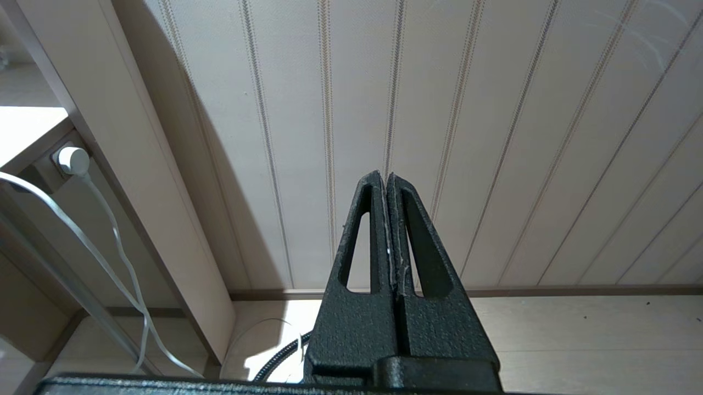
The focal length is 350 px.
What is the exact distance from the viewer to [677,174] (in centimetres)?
72.4

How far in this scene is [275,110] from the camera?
2.173 ft

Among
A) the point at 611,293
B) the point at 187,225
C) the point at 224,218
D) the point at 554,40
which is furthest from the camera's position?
the point at 611,293

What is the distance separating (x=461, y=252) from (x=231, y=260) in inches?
24.16

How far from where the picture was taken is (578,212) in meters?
0.799

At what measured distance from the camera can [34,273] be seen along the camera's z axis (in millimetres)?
881

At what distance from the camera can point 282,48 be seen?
585 mm

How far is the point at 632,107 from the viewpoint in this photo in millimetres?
626

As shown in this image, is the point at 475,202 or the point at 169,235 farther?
the point at 475,202

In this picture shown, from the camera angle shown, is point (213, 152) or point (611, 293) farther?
point (611, 293)

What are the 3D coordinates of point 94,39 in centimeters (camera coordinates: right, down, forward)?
(-34.7, -21.3, 46.9)

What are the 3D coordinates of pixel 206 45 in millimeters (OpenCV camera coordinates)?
(-244, -256, 585)

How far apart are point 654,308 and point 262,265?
1.090 meters

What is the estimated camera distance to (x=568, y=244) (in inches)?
34.28

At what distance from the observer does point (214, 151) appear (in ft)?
2.393

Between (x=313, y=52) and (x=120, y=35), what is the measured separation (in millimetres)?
293

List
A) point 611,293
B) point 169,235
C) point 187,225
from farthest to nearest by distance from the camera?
point 611,293 > point 187,225 > point 169,235

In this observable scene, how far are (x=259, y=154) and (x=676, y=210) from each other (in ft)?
3.064

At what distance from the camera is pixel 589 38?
1.813 feet

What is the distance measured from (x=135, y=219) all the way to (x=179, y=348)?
57.2 centimetres

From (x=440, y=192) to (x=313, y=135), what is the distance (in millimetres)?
302

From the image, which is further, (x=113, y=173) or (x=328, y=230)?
(x=328, y=230)

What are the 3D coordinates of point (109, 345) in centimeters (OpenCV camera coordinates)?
(-66.1, 39.9, 94.7)
